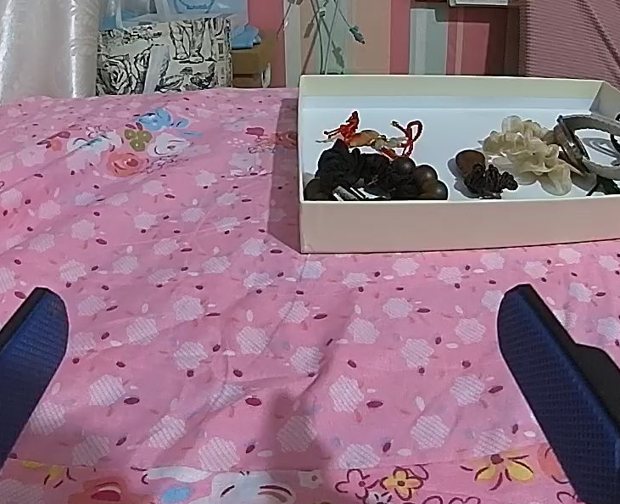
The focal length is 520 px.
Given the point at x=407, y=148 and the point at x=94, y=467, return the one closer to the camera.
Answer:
point at x=94, y=467
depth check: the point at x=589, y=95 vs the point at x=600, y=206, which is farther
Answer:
point at x=589, y=95
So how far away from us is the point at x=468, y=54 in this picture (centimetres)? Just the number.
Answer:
111.9
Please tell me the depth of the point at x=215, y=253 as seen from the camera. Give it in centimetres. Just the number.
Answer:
29.6
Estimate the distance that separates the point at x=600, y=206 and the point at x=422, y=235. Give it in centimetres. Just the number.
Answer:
11.5
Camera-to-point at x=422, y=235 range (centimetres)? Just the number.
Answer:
29.3
